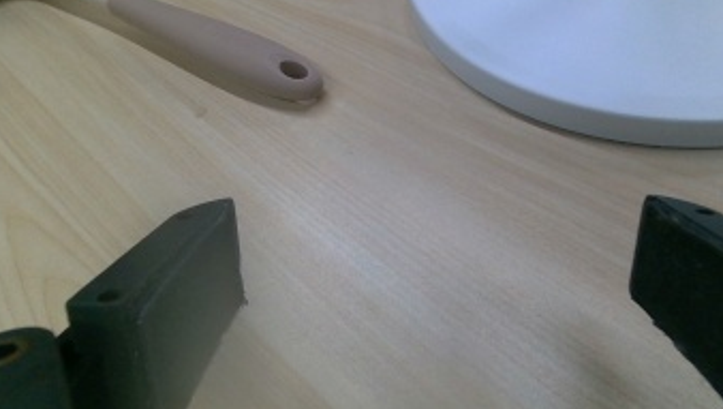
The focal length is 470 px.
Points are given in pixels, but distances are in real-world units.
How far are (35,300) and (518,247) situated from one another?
16.2cm

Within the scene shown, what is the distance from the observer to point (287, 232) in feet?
0.522

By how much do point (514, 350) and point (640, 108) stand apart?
8.6cm

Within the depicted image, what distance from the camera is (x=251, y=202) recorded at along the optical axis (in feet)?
0.555

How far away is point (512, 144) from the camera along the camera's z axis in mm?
157

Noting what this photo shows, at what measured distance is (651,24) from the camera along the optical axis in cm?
15.9

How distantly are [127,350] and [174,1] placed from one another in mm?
238

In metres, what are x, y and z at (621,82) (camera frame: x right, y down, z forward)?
(0.087, -0.041, 0.148)

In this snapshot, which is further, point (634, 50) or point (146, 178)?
point (146, 178)

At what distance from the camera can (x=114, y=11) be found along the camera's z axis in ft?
0.762

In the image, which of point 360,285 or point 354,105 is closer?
point 360,285

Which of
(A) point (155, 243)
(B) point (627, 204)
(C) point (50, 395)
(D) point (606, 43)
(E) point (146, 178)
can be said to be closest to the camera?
(C) point (50, 395)

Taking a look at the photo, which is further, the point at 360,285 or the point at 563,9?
the point at 563,9

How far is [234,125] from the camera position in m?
0.191

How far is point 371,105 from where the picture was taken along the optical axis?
7.13 inches

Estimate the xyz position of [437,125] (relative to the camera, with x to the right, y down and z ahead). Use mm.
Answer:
(28, -29, 169)

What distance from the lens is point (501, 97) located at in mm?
164

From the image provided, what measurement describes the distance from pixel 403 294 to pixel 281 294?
0.125 feet

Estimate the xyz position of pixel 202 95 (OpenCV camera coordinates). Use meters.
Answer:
(-0.069, -0.047, 0.206)

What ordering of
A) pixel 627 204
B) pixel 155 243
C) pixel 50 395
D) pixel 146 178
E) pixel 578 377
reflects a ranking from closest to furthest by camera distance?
pixel 50 395, pixel 155 243, pixel 578 377, pixel 627 204, pixel 146 178

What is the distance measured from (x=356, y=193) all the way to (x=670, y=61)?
116mm

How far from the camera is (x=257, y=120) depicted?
19.0 cm

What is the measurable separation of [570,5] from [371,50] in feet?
0.268
